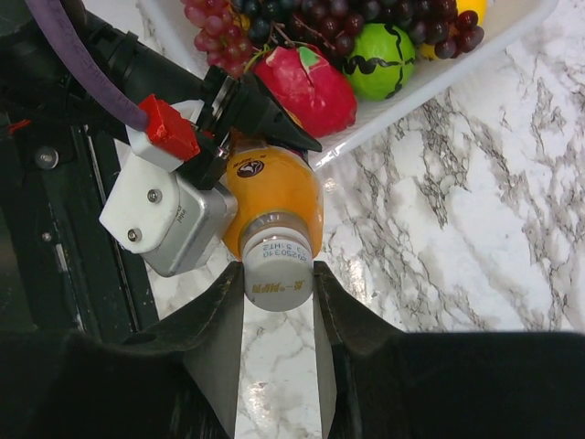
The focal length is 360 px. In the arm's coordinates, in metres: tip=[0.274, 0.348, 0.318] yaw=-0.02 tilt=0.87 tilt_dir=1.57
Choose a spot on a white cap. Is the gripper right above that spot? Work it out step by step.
White cap: at (277, 261)
Going straight down, the gripper lands at: (280, 268)
Offset right in the picture ≈ -0.001 m
Offset up in the picture ≈ 0.004 m
Picture right, in the arm's axes = (cos(yaw), sin(yaw)) = (cos(-0.02), sin(-0.02)) = (1.000, -0.020)
Picture up, in the arm's axes = (-sin(yaw), cos(yaw)) = (0.020, 1.000)
Move = offset right · picture right + offset up · picture up = -0.001 · (1.000, -0.020) + 0.004 · (0.020, 1.000) = (-0.001, 0.004) m
Target = tip + move = (0.274, 0.348) + (-0.001, 0.004) = (0.273, 0.352) m
Length of the move = √((-0.001)² + 0.004²) = 0.004 m
Lined up (within 0.02 m)? 0.004 < 0.02, so yes
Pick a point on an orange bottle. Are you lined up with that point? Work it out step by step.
Orange bottle: at (271, 187)
Going straight down, the gripper lands at: (280, 268)
Offset right in the picture ≈ -0.005 m
Offset up in the picture ≈ 0.035 m
Picture right, in the arm's axes = (cos(yaw), sin(yaw)) = (cos(-0.02), sin(-0.02)) = (1.000, -0.020)
Picture up, in the arm's axes = (-sin(yaw), cos(yaw)) = (0.020, 1.000)
Move = offset right · picture right + offset up · picture up = -0.005 · (1.000, -0.020) + 0.035 · (0.020, 1.000) = (-0.004, 0.035) m
Target = tip + move = (0.274, 0.348) + (-0.004, 0.035) = (0.270, 0.383) m
Length of the move = √((-0.004)² + 0.035²) = 0.035 m
Lined up (within 0.02 m)? 0.035 ≥ 0.02, so no
